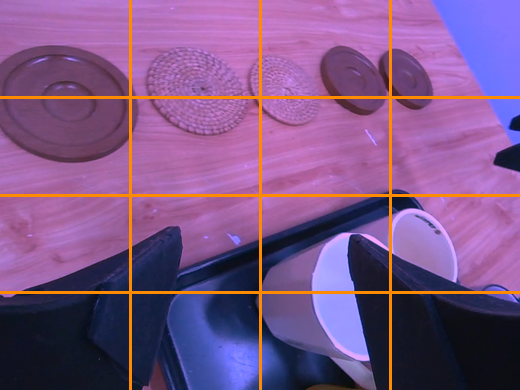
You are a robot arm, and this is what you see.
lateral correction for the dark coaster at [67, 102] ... left
